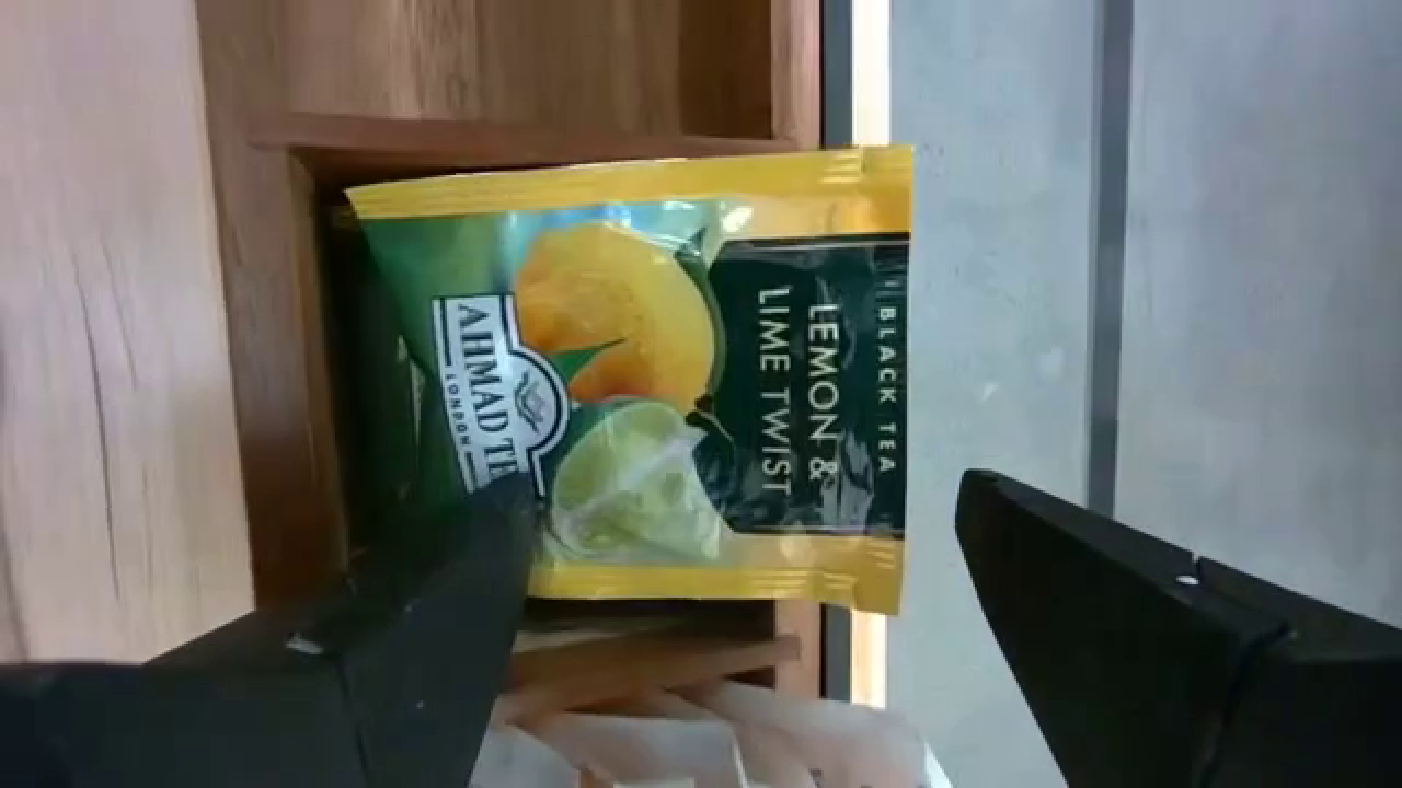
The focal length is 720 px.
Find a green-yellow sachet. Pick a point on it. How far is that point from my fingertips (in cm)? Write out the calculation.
Where the fingertips would meet: at (766, 515), depth ≈ 10.9 cm
Green-yellow sachet: at (636, 375), depth ≈ 10.5 cm
Ahead = object depth − fingertip depth = 10.5 − 10.9 = -0.4 cm
Right of the fingertips ≈ -1.9 cm
Down from the fingertips ≈ -2.1 cm
Straight-line distance = √(ahead² + right² + down²) = √((-0.4)² + (-1.9)² + (-2.1)²) = 2.9 cm
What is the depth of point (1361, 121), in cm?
148.8
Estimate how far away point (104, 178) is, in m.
0.116
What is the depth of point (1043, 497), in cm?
9.4
